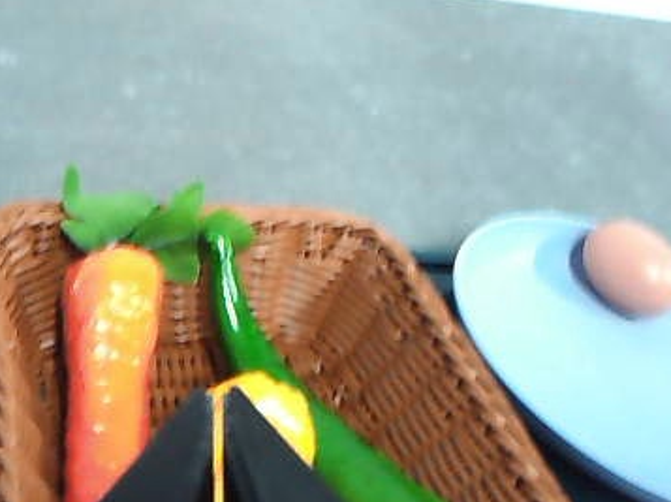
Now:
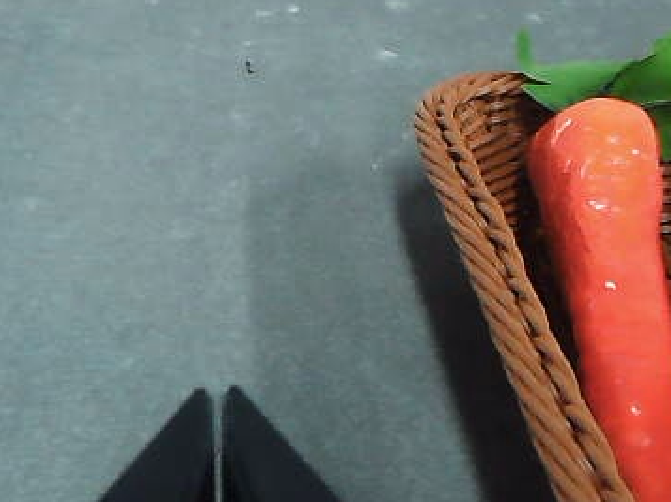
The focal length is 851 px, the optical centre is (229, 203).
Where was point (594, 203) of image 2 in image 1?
[97, 352]
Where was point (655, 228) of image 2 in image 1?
[145, 370]
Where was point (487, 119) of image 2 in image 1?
[35, 246]
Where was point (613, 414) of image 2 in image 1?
out of view
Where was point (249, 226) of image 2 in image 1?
out of view
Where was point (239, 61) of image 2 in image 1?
out of view
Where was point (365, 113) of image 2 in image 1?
out of view
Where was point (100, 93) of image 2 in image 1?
out of view
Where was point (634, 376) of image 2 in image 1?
out of view
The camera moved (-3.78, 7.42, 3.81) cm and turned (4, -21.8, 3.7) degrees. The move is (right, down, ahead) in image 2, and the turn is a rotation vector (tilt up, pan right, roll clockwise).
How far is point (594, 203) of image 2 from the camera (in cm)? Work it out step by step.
Same point in image 1: (97, 352)
Lens distortion: small
With the camera's turn undone = (97, 352) rotated by (-4, 21.8, -3.7) degrees = (438, 415)
Disparity in y = 415 − 203 = 212 px
Pixels from centre = 415 − 203 = 212 px
Depth = (focal length × move down − pixels from centre × move ahead) ÷ disparity = (851 × 7.42 − 212 × 3.81) ÷ 212 = (6314.42 − 807.72) ÷ 212 = 5506.7 ÷ 212 = 26.0 cm
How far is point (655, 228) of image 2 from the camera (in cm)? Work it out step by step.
Same point in image 1: (145, 370)
Lens distortion: small
With the camera's turn undone = (145, 370) rotated by (-4, 21.8, -3.7) degrees = (491, 436)
Disparity in y = 436 − 228 = 208 px
Pixels from centre = 436 − 203 = 233 px
Depth = (focal length × move down − pixels from centre × move ahead) ÷ disparity = (851 × 7.42 − 233 × 3.81) ÷ 208 = (6314.42 − 887.73) ÷ 208 = 5426.69 ÷ 208 = 26.1 cm
